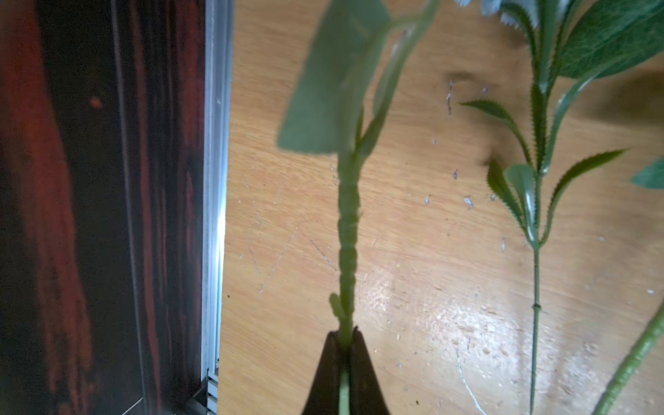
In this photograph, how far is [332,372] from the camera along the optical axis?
0.070m

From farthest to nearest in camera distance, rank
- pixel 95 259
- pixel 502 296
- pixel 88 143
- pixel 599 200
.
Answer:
pixel 95 259, pixel 88 143, pixel 502 296, pixel 599 200

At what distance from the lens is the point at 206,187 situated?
27.9 cm

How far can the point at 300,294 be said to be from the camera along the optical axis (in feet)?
0.696

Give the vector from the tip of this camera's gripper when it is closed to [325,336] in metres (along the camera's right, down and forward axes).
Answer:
(-0.014, 0.058, 0.118)

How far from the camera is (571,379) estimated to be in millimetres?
150

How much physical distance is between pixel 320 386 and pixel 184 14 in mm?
295

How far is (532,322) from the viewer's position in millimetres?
150

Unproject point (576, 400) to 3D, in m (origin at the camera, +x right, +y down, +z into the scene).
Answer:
(0.154, 0.117, 0.151)

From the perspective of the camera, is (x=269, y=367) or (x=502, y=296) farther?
(x=269, y=367)

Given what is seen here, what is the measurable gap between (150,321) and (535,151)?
400 millimetres

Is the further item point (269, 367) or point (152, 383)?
point (152, 383)

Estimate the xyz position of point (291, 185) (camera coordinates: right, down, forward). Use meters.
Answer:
(-0.040, -0.019, 0.192)

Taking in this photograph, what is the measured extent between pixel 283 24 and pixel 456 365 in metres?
0.267

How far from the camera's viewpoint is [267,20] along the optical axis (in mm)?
171

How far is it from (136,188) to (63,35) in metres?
0.114

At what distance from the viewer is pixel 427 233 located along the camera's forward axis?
6.36 inches

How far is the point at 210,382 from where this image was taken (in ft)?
1.077

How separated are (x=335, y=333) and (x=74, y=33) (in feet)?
0.845

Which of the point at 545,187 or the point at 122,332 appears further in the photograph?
the point at 122,332

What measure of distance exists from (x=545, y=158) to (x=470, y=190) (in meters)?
0.038

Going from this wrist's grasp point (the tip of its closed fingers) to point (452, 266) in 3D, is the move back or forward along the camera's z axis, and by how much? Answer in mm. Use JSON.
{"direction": "forward", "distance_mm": 65}

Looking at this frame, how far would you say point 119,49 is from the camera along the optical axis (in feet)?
0.612

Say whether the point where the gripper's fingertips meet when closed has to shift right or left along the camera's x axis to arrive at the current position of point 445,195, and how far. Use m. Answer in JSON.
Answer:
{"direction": "right", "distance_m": 0.069}

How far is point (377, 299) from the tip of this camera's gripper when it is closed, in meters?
0.097

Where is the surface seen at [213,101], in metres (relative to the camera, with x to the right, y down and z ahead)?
(-0.134, -0.108, 0.246)

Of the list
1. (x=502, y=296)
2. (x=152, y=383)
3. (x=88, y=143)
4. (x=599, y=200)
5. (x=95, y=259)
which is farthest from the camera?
(x=152, y=383)
